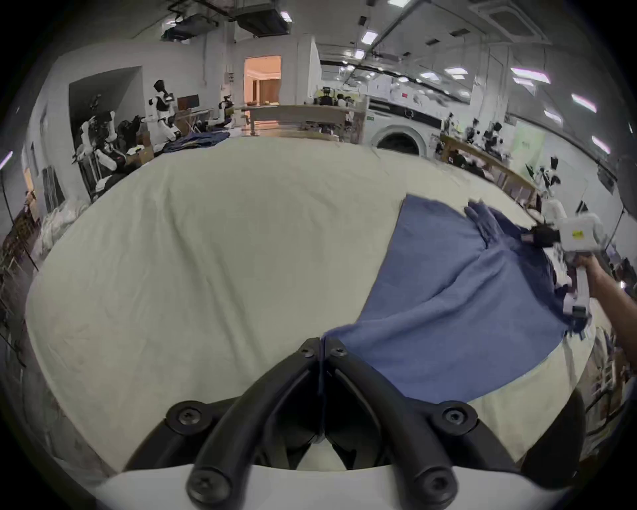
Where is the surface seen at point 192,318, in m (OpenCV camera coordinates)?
(-0.126, 0.063, 0.155)

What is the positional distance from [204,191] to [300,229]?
238 millimetres

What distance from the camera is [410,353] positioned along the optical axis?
14.9 centimetres

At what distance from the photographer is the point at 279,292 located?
7.56 inches

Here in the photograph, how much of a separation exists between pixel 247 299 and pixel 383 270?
0.530 feet

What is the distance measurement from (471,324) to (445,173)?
77.5cm

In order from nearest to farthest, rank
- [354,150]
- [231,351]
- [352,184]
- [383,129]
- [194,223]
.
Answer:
[231,351], [194,223], [352,184], [354,150], [383,129]

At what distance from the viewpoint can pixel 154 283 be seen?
0.565ft

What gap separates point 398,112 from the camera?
957 millimetres

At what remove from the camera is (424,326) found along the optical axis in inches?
6.48

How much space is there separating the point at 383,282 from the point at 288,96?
635.2 centimetres

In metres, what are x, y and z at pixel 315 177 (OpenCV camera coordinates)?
(-0.008, -0.180, 0.415)

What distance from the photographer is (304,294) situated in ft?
0.634

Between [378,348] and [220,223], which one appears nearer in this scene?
[378,348]

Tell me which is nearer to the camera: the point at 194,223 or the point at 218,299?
the point at 218,299

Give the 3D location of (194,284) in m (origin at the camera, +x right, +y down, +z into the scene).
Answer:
(-0.140, 0.032, 0.182)

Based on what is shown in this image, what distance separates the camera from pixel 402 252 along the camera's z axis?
247mm

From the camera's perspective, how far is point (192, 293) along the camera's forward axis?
0.175 m

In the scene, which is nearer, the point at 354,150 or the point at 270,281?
the point at 270,281

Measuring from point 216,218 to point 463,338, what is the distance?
1.216 ft

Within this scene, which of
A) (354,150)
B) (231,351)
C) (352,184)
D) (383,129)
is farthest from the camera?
(383,129)

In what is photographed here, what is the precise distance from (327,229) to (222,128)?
3.829 metres

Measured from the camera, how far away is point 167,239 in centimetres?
22.3
